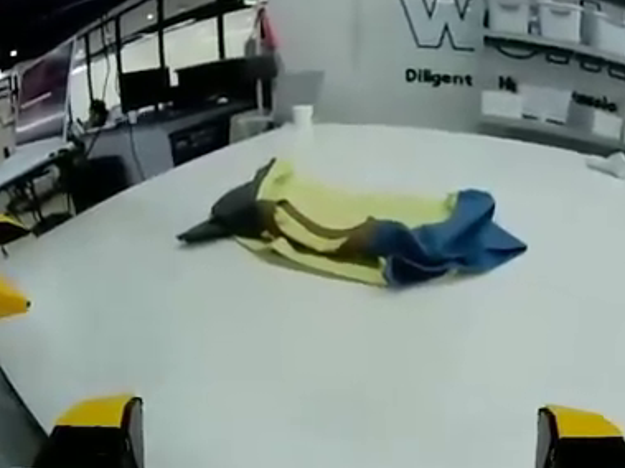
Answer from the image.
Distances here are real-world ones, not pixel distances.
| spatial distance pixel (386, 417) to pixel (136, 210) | 0.540 meters. |
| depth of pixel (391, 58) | 2.478 meters. |
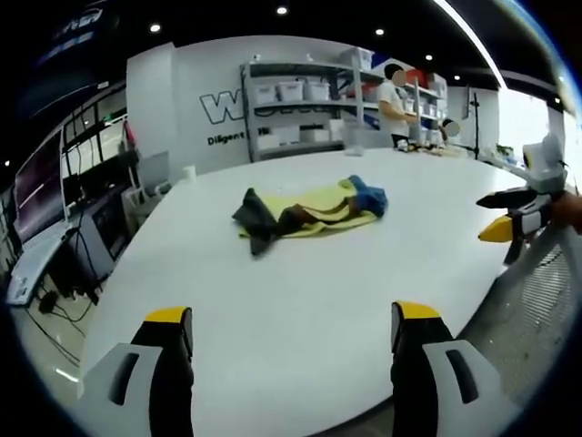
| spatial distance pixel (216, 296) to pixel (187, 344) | 0.181 meters. |
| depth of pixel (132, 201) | 1.595 meters. |
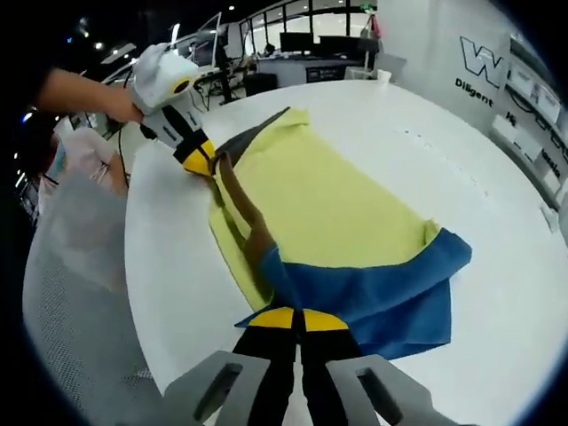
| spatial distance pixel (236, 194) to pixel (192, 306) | 0.125 meters. |
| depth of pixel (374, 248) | 0.171 meters. |
